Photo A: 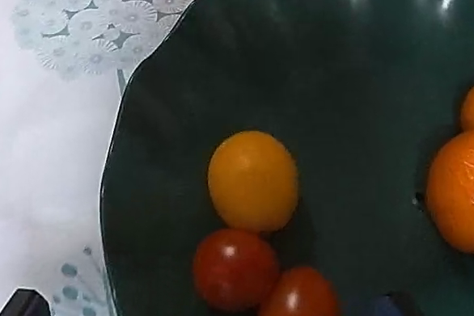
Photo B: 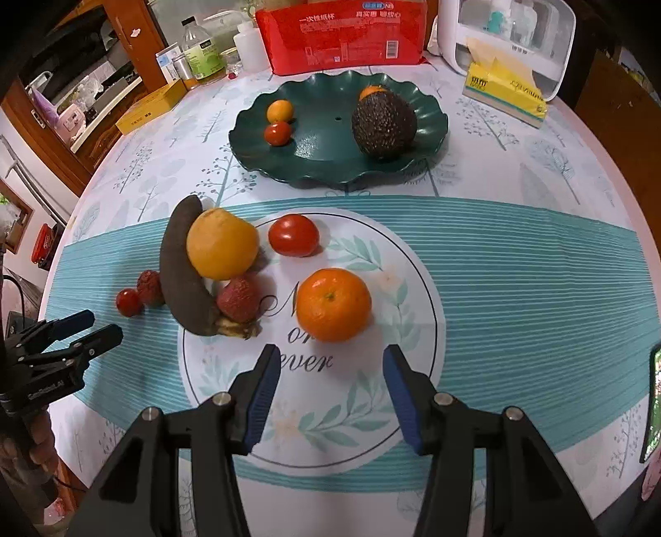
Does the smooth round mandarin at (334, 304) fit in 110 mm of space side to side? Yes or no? Yes.
